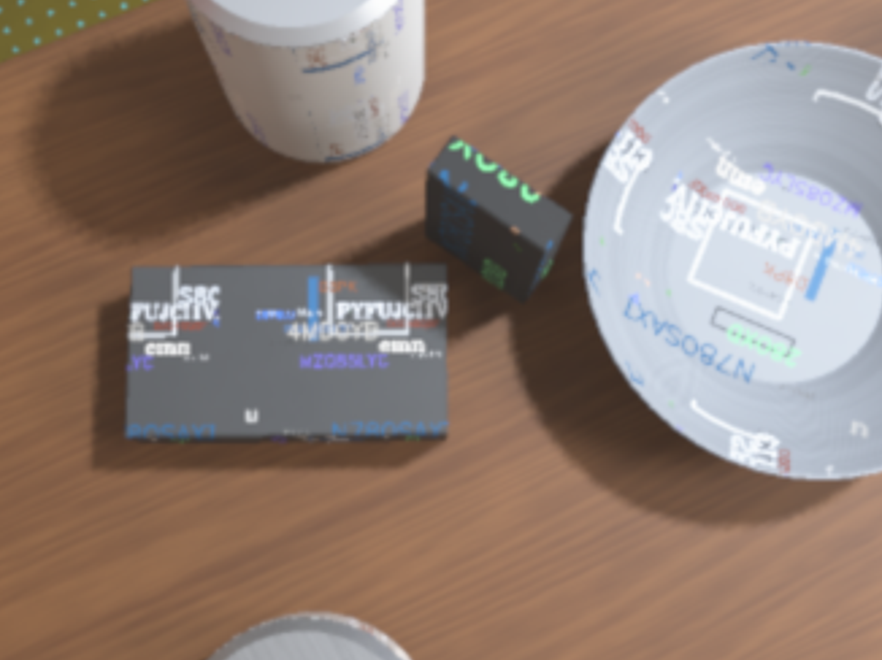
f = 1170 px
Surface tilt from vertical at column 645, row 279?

roughly 47°

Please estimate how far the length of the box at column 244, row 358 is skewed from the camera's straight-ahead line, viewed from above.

roughly 85°

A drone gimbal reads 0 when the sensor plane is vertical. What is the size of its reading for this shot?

roughly 80°

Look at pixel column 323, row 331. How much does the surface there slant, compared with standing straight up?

roughly 90°

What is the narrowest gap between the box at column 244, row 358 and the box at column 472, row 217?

roughly 0.4 inches

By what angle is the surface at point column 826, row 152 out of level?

roughly 43°

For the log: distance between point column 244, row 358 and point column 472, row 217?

roughly 3.6 inches

